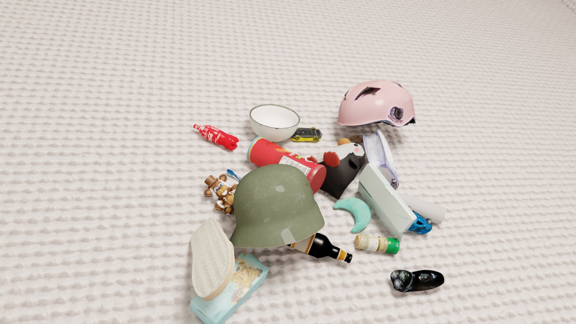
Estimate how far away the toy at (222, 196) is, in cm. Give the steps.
Edges: (223, 173), (223, 213)
Physical size parallel to the image plane ~ 10.2 cm
Size in the image = 213 - 173 = 40 px
Focal length ~ 410 px
Distance from the camera = focal length * physical size / size in the image = 410 * 10.2 / 40 = 104.5 cm
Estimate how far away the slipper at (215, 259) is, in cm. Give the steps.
Edges: (210, 217), (213, 298)
Physical size parallel to the image plane ~ 17.5 cm
Size in the image = sqrt((213 - 210)**2 + (298 - 217)**2) = 81 px
Distance from the camera = focal length * physical size / size in the image = 410 * 17.5 / 81 = 88.6 cm
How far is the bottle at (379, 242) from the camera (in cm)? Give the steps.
Edges: (354, 241), (399, 247)
Physical size parallel to the image plane ~ 11.9 cm
Size in the image = sqrt((399 - 354)**2 + (247 - 241)**2) = 45 px
Distance from the camera = focal length * physical size / size in the image = 410 * 11.9 / 45 = 108.4 cm
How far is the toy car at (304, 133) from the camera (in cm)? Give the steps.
Edges: (290, 136), (321, 136)
Physical size parallel to the image plane ~ 9.8 cm
Size in the image = 321 - 290 = 31 px
Distance from the camera = focal length * physical size / size in the image = 410 * 9.8 / 31 = 129.6 cm
